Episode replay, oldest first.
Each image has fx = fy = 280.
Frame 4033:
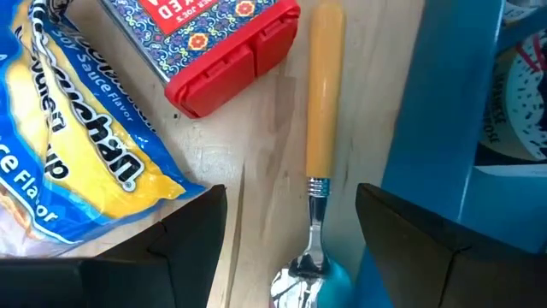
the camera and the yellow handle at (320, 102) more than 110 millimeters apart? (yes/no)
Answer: Yes.
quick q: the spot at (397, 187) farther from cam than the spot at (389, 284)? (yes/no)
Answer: Yes.
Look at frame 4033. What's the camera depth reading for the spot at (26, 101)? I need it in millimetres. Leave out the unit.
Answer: 114
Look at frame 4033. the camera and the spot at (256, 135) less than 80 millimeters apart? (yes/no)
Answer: No.
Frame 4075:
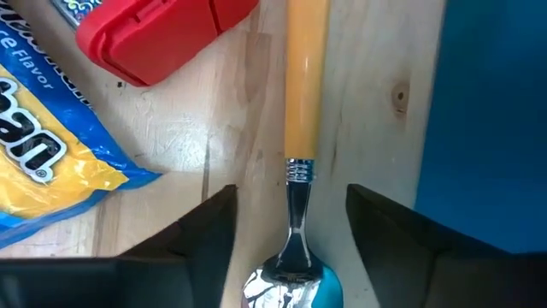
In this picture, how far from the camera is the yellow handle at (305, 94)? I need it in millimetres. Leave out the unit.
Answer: 98
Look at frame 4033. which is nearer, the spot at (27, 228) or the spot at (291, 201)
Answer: spot at (27, 228)
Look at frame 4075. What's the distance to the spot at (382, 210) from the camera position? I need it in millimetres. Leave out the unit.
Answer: 80
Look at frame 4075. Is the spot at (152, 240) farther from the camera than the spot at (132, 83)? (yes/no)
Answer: No.
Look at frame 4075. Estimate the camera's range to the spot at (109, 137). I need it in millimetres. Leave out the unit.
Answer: 91
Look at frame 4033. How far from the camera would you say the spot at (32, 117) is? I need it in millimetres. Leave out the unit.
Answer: 113
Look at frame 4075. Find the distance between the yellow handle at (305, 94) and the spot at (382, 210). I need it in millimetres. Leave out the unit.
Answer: 46
